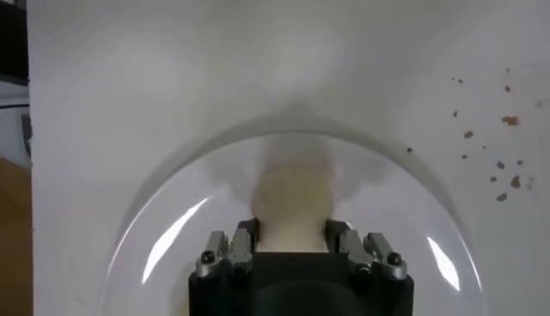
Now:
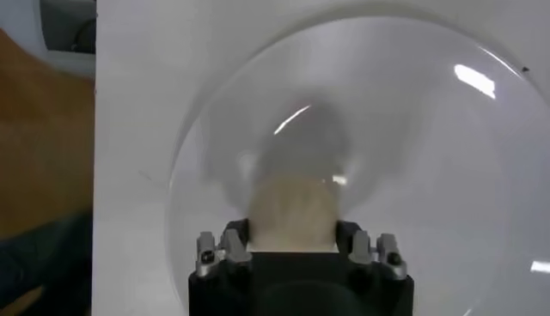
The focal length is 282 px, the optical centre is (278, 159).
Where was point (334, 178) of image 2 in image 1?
hidden
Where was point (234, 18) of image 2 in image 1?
[149, 144]
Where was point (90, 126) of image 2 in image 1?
hidden
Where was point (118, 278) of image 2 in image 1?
out of view
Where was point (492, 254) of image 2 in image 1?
out of view
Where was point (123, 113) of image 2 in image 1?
[59, 242]
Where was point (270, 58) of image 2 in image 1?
[176, 181]
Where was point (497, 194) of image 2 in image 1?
[414, 264]
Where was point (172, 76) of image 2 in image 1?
[101, 202]
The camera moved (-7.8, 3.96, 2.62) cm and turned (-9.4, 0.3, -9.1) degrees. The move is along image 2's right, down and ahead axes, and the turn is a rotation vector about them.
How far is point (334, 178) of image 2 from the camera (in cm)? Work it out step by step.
In image 1: hidden, so can't triangulate
Depth: about 23.6 cm
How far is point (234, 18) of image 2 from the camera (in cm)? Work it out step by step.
In image 1: (149, 144)
Lens distortion: small
Without the rotation = (149, 144) rotated by (9.4, -0.3, 9.1) degrees = (151, 76)
Parallax in x = 151 - 234 = -83 px
Pixels from centre = 151 - 278 = -127 px
Depth = (focal length * move right - pixels from centre * move ahead) / parallax = (282 * (-7.8) - (-127) * 2.62) / (-83) = (-2199.6 - (-332.74)) / (-83) = -1866.86 / (-83) = 22.5 cm
